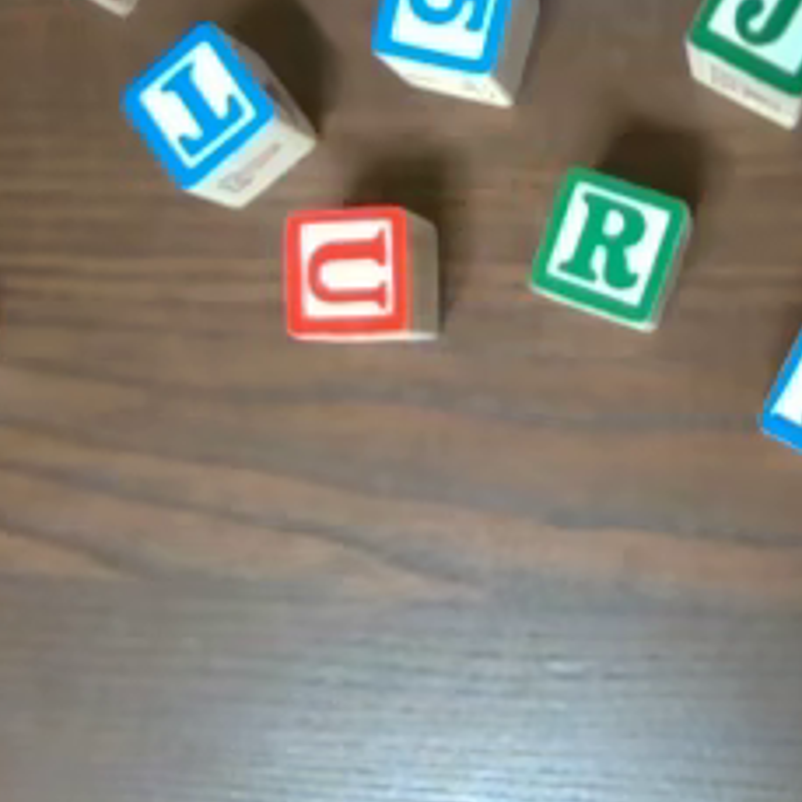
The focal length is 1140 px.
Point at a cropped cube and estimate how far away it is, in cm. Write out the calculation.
Position in the image: (211, 113)
Edges: (165, 165), (271, 74)
Span in pixels = sqrt((271 - 165)^2 + (165 - 74)^2) = 140 px
True span ≈ 3.4 cm
Depth = focal length * true span / span in pixels = 1140 * 3.4 / 140 = 27.7 cm
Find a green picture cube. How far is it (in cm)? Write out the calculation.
Position in the image: (618, 236)
Edges: (591, 313), (633, 187)
Span in pixels = sqrt((633 - 591)^2 + (313 - 187)^2) = 133 px
True span ≈ 3.0 cm
Depth = focal length * true span / span in pixels = 1140 * 3.0 / 133 = 25.7 cm
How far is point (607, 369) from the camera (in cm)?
29.4
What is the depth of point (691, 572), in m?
0.295
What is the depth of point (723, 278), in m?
0.287
